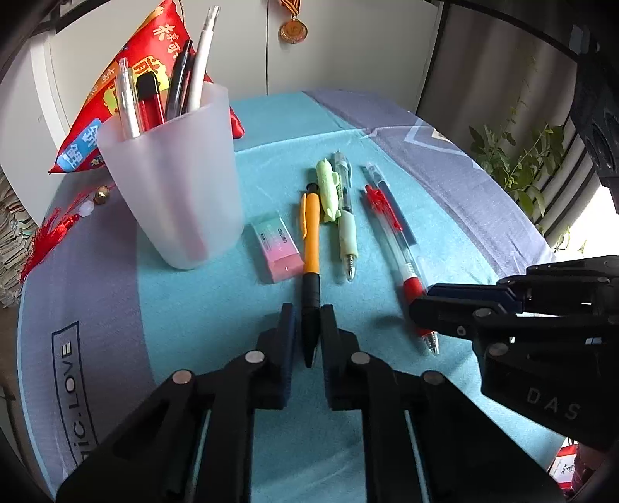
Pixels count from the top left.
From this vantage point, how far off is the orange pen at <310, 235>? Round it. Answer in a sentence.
The range from the camera to the orange pen at <310, 235> is 0.15 metres.
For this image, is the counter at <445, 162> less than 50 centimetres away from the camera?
yes
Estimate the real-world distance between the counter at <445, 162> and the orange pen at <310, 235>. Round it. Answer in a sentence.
The distance separating the counter at <445, 162> and the orange pen at <310, 235> is roughly 0.21 metres.
